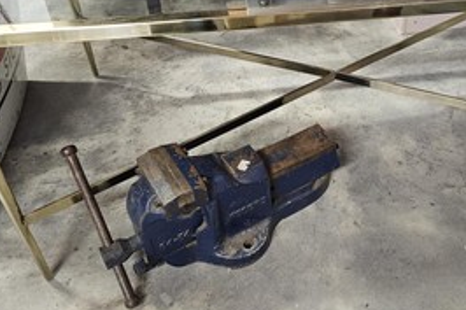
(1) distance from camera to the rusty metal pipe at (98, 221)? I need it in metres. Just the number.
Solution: 1.167
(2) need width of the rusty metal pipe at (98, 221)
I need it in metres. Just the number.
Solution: 0.015
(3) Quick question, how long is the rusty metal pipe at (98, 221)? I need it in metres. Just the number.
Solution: 0.232
